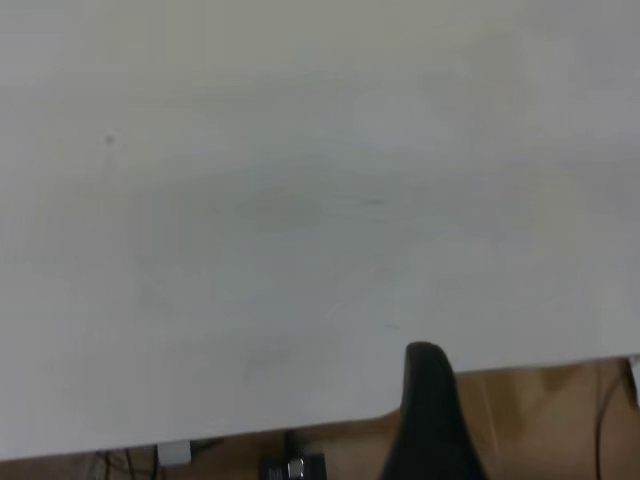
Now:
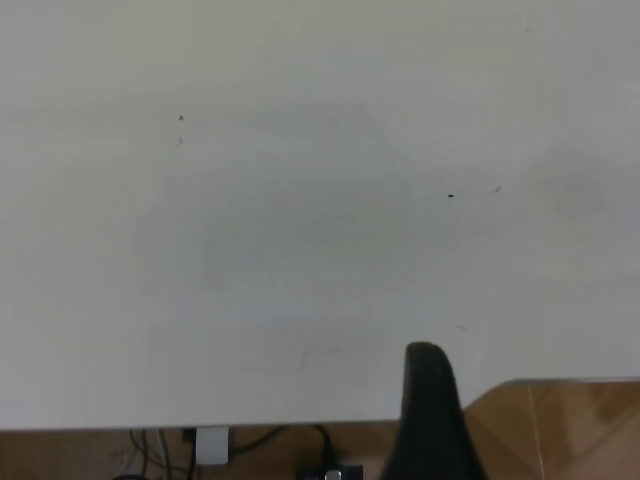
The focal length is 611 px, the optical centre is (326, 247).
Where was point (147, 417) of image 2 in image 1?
[97, 442]
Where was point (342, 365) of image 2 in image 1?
[286, 375]
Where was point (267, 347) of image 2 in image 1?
[212, 363]
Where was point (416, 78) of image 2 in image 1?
[342, 89]
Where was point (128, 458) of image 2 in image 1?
[90, 464]
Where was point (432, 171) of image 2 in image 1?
[362, 180]
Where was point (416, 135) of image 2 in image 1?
[345, 145]
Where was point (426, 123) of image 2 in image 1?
[354, 133]
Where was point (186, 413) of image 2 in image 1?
[136, 435]
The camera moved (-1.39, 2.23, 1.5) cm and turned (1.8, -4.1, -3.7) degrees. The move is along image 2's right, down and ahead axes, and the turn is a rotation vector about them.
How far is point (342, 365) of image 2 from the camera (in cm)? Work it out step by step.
Match in image 1: (286, 375)
Lens distortion: small
Without the rotation = (286, 375) rotated by (-1.8, 4.1, 3.7) degrees = (321, 393)
Parallax in y = 393 - 365 = 28 px
Pixels from centre = 393 - 247 = 146 px
Depth = (focal length * move down - pixels from centre * move ahead) / parallax = (611 * 2.23 - 146 * 1.5) / 28 = (1362.53 - 219) / 28 = 1143.53 / 28 = 40.8 cm
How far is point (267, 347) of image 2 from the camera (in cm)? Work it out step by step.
Match in image 1: (212, 363)
Lens distortion: small
Without the rotation = (212, 363) rotated by (-1.8, 4.1, 3.7) degrees = (248, 375)
Parallax in y = 375 - 347 = 28 px
Pixels from centre = 375 - 247 = 128 px
Depth = (focal length * move down - pixels from centre * move ahead) / parallax = (611 * 2.23 - 128 * 1.5) / 28 = (1362.53 - 192) / 28 = 1170.53 / 28 = 41.8 cm
